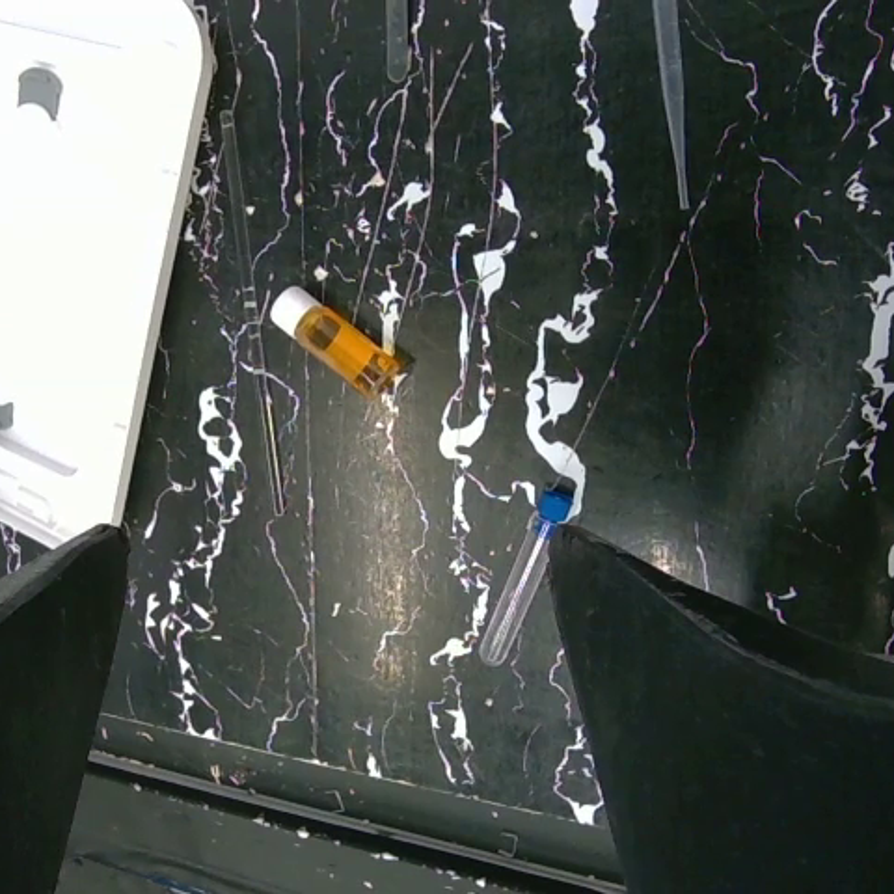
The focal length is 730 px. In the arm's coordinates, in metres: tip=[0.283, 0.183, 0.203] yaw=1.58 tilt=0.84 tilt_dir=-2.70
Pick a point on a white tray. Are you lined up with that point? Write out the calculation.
White tray: at (19, 231)
Spot straight below the gripper: (528, 450)
Error right in the image ≈ -0.280 m
Error up in the image ≈ 0.114 m
Image right, in the arm's axes = (cos(yaw), sin(yaw)) = (cos(1.58), sin(1.58)) = (-0.009, 1.000)
Image up, in the arm's axes = (-sin(yaw), cos(yaw)) = (-1.000, -0.009)
Move = error right × image right + error up × image up = -0.280 × (-0.009, 1.000) + 0.114 × (-1.000, -0.009) = (-0.111, -0.281) m
Target = tip + move = (0.283, 0.183) + (-0.111, -0.281) = (0.172, -0.098) m
Length of the move = √((-0.111)² + (-0.281)²) = 0.302 m
Lined up (within 0.02 m)? 0.302 ≥ 0.02, so no
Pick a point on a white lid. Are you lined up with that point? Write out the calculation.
White lid: at (289, 308)
Spot straight below the gripper: (528, 450)
Error right in the image ≈ -0.102 m
Error up in the image ≈ 0.064 m
Image right, in the arm's axes = (cos(yaw), sin(yaw)) = (cos(1.58), sin(1.58)) = (-0.009, 1.000)
Image up, in the arm's axes = (-sin(yaw), cos(yaw)) = (-1.000, -0.009)
Move = error right × image right + error up × image up = -0.102 × (-0.009, 1.000) + 0.064 × (-1.000, -0.009) = (-0.063, -0.103) m
Target = tip + move = (0.283, 0.183) + (-0.063, -0.103) = (0.220, 0.080) m
Length of the move = √((-0.063)² + (-0.103)²) = 0.121 m
Lined up (within 0.02 m)? 0.121 ≥ 0.02, so no
